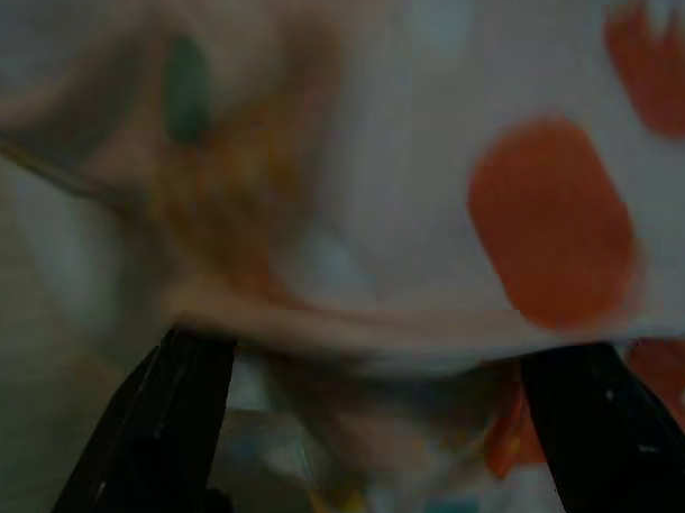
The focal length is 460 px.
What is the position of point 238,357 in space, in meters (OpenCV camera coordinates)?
(-0.020, 0.019, 0.088)

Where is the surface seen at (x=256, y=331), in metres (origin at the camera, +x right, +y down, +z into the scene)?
(-0.015, 0.013, 0.081)

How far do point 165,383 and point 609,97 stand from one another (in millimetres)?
100

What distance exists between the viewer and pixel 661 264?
89 millimetres

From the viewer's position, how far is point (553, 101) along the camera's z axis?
86 mm

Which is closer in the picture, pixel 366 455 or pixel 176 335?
pixel 176 335

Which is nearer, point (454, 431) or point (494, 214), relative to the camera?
point (494, 214)

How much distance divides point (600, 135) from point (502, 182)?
2.5 cm

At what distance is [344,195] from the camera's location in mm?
82

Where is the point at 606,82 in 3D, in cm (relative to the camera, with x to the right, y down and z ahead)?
(5.4, -3.5, 9.2)

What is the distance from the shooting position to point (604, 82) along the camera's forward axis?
0.092 m

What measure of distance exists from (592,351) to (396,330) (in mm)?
34

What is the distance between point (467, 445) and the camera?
10.8 centimetres

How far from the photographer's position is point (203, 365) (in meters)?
0.083

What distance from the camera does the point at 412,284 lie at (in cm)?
7.9

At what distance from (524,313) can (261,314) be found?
0.046 meters

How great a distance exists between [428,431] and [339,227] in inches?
2.22

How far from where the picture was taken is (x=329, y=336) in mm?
76

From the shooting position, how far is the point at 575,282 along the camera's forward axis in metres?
0.084
